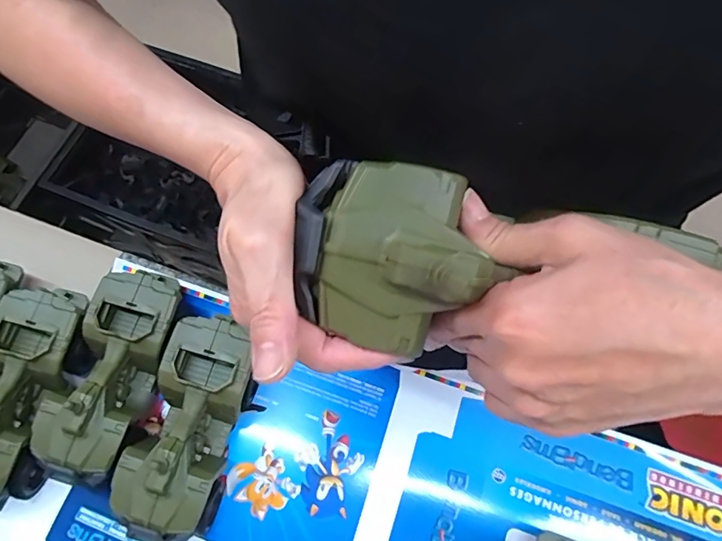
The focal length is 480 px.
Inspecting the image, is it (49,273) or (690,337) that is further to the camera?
(49,273)

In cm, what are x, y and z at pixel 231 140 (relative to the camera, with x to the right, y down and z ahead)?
(-6.2, -6.1, 22.4)

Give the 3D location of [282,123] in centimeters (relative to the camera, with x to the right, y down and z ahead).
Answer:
(-4.4, -8.0, 26.2)

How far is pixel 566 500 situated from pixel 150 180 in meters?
1.024

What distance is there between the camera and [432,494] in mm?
446

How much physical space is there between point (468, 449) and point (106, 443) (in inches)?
12.65

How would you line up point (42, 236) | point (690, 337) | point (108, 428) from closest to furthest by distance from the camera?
point (690, 337)
point (108, 428)
point (42, 236)

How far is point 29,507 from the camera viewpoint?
0.406m

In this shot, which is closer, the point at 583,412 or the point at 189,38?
the point at 583,412

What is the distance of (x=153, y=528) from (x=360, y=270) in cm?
30.2

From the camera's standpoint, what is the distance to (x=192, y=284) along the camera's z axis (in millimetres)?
496

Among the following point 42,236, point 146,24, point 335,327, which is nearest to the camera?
point 335,327

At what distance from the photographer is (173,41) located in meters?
0.443

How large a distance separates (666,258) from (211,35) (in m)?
0.441

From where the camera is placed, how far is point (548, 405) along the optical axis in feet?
0.628

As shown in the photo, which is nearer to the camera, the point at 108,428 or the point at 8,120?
the point at 108,428

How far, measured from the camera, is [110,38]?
24.5 centimetres

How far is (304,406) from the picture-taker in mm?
468

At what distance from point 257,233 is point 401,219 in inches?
2.33

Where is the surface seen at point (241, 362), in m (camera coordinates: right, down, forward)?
(-0.105, 0.080, 0.410)

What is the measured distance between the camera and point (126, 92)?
236 mm

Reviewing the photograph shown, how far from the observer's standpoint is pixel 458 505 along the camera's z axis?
443 mm

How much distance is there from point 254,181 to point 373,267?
0.212ft
